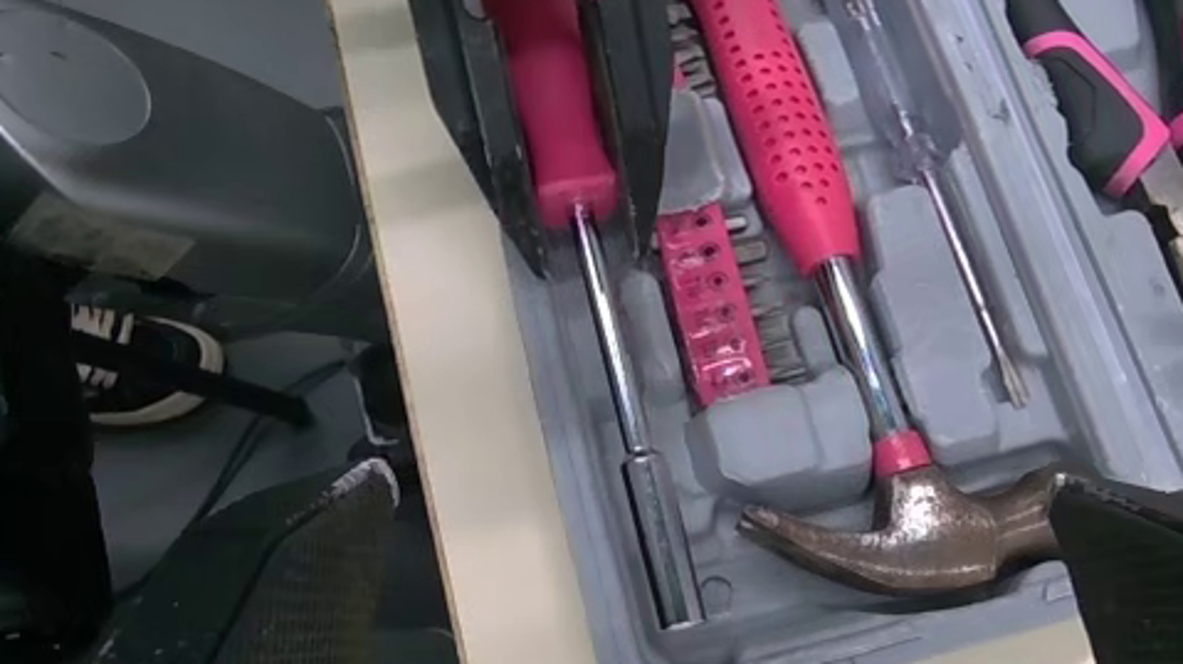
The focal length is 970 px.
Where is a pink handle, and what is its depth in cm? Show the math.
Location: (776, 107)
Opposite edges: (729, 104), (808, 75)
Apparent size = √((808 − 729)² + (104 − 75)²) = 84 px
Real size ≈ 2.0 cm
Depth = focal length × real size ÷ apparent size = 970 × 2.0 ÷ 84 = 23.1 cm
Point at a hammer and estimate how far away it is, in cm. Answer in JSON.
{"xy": [939, 539], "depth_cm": 19.9}
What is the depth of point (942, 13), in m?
0.232
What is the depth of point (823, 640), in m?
0.195
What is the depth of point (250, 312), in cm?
41.9
